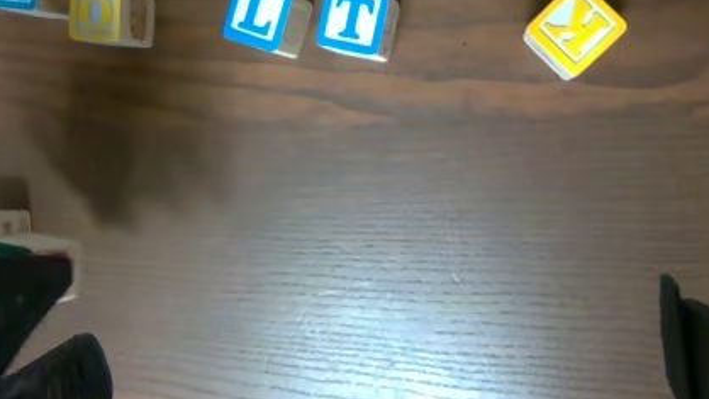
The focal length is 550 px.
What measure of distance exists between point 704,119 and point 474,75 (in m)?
0.106

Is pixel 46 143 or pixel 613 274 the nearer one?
pixel 613 274

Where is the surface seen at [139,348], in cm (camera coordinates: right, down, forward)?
(-12.6, 8.8, 33.4)

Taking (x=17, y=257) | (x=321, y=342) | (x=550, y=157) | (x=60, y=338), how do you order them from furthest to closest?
(x=60, y=338) → (x=321, y=342) → (x=550, y=157) → (x=17, y=257)

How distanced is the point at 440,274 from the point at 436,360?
0.046 metres

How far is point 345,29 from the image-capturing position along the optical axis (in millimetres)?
245

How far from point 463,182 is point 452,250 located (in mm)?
35

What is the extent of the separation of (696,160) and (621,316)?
0.081 m

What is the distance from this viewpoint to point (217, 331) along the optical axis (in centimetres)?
31.9

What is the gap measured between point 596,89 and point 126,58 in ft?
0.824

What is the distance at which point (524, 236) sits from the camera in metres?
0.269

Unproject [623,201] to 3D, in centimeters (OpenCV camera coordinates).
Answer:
(12.7, 0.1, 25.5)

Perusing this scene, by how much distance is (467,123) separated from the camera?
26.8 centimetres

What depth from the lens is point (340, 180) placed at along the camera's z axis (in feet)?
0.947

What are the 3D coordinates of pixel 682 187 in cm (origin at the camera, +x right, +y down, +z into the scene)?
(15.1, -0.5, 24.8)

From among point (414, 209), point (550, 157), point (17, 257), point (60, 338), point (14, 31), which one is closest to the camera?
point (17, 257)

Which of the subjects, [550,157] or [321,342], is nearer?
[550,157]

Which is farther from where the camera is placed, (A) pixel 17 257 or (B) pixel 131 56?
(B) pixel 131 56

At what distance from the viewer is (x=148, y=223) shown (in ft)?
1.052

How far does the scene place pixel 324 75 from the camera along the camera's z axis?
0.927ft

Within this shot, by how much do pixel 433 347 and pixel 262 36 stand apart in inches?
6.98

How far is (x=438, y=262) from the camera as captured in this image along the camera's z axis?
0.282 m

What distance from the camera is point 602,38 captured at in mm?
220
